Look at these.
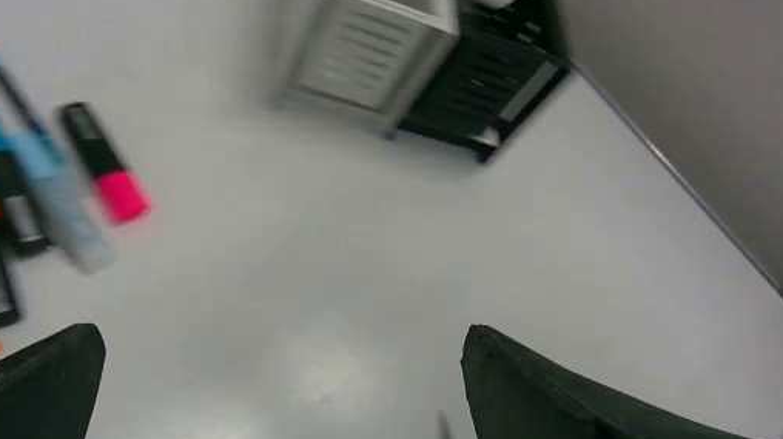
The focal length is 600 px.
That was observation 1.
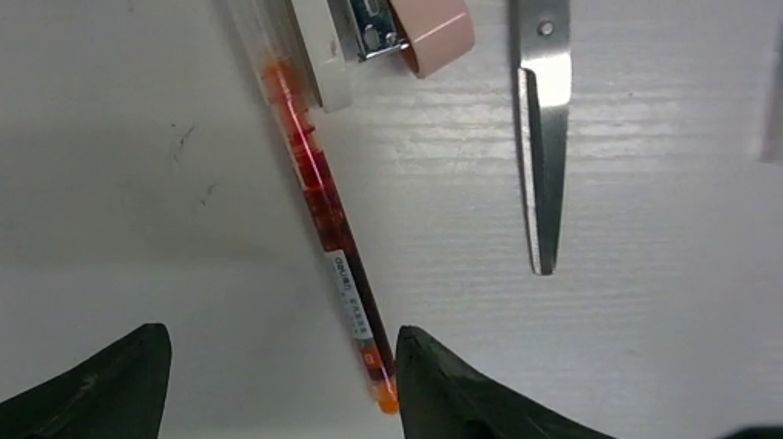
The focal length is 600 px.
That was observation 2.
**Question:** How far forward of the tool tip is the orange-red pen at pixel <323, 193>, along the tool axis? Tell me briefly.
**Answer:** Close to 0.041 metres.

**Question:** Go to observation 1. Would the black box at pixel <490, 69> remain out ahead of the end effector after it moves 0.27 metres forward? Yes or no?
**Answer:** yes

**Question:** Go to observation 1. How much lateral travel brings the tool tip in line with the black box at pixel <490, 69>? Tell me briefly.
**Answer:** 0.160 metres right, more or less.

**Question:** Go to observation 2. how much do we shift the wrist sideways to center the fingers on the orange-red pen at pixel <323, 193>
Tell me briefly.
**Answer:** For the orange-red pen at pixel <323, 193>: 0.011 metres right.

